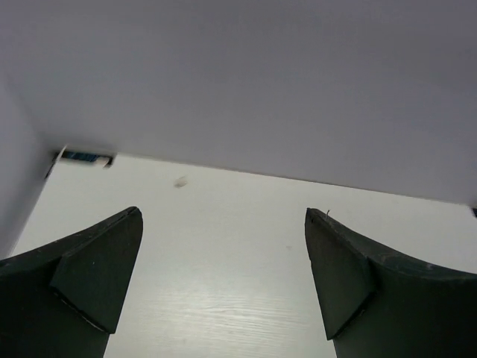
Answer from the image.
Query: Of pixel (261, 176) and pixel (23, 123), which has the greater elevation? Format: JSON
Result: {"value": "pixel (23, 123)"}
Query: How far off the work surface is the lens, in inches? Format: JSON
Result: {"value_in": 21.6}
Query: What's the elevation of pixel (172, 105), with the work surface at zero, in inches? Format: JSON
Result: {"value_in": 6.4}
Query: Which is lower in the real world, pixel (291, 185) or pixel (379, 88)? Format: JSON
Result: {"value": "pixel (291, 185)"}
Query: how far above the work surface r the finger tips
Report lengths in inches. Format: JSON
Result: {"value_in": 16.3}
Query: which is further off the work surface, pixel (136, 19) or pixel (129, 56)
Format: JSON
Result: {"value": "pixel (136, 19)"}
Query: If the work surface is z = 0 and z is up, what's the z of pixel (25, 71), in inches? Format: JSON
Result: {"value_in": 7.4}
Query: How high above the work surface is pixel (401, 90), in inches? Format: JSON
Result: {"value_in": 10.9}
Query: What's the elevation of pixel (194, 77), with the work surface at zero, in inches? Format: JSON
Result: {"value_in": 9.1}
